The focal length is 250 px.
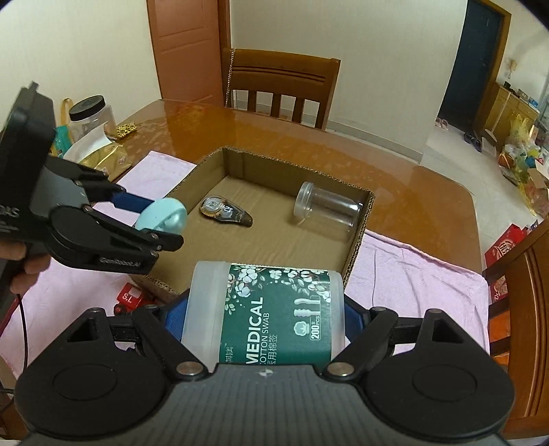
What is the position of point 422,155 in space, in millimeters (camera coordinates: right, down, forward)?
(1320, -671, 1776)

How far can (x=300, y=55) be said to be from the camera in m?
0.649

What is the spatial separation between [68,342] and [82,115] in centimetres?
55.1

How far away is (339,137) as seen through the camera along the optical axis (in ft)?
1.809

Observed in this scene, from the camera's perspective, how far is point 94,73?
34.56 inches

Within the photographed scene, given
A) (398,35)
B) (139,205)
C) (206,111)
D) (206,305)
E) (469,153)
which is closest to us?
(206,305)

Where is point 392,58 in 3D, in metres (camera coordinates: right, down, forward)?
(0.897, -1.253, 1.314)

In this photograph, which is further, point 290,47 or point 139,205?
point 290,47

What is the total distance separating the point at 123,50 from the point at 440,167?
2479 mm

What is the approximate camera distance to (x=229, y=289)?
11.5 centimetres

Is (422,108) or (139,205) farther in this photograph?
(422,108)

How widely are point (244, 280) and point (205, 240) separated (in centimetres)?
24.4

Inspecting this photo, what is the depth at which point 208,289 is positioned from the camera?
114mm

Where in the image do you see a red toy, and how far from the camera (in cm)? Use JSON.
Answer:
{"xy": [132, 298], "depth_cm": 27.9}

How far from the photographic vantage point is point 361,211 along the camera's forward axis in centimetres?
32.9

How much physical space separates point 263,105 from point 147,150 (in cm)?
178.0

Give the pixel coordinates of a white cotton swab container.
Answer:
[271,309]

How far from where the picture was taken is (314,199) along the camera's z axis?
0.341 m

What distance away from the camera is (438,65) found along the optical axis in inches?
45.67
